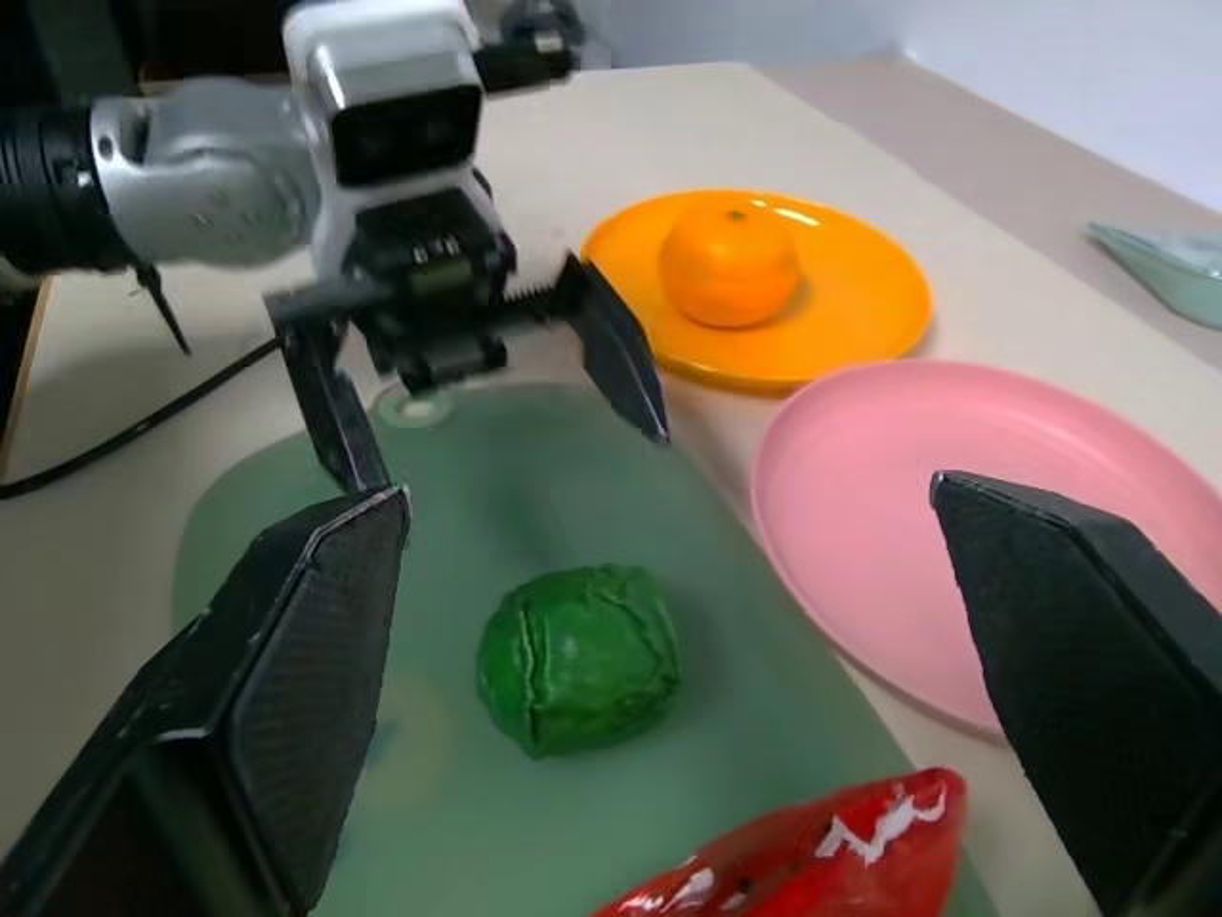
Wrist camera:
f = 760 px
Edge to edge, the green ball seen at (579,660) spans 0.06 m.
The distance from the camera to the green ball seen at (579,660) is 0.21 m.
